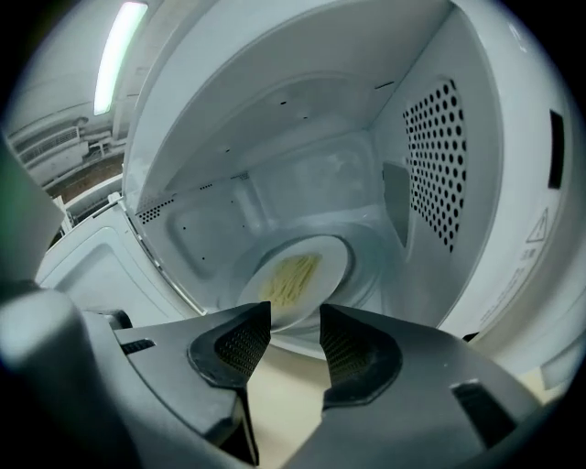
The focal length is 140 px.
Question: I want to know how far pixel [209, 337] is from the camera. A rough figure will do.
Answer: 2 in

